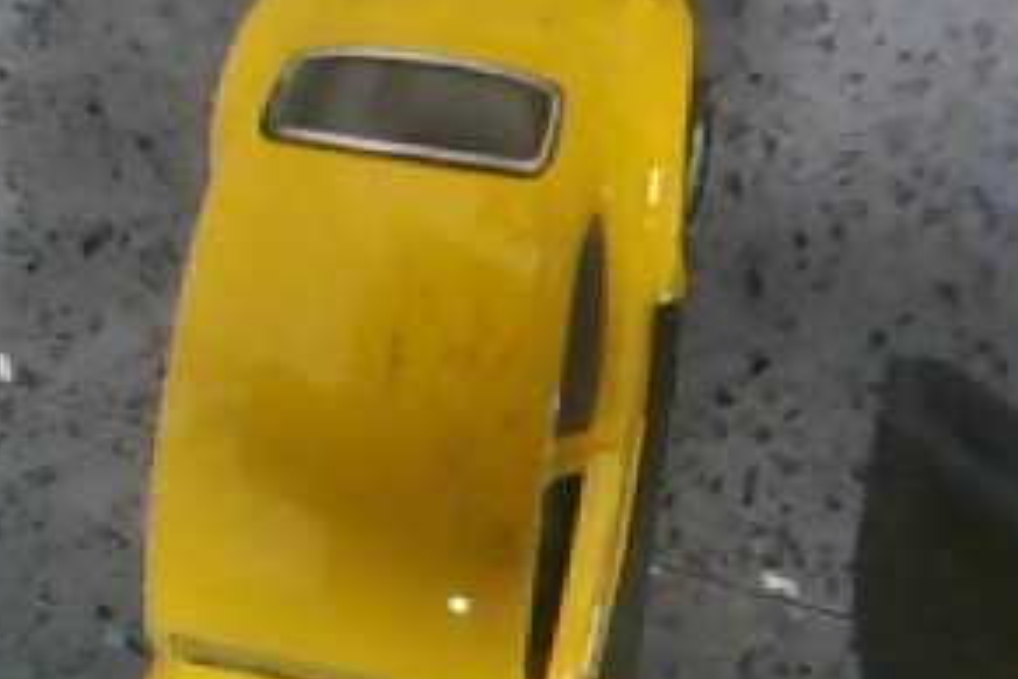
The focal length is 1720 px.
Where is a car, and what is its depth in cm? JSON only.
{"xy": [418, 365], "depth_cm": 13.6}
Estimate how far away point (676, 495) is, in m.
0.173
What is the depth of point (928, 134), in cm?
16.8
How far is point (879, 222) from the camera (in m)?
0.169
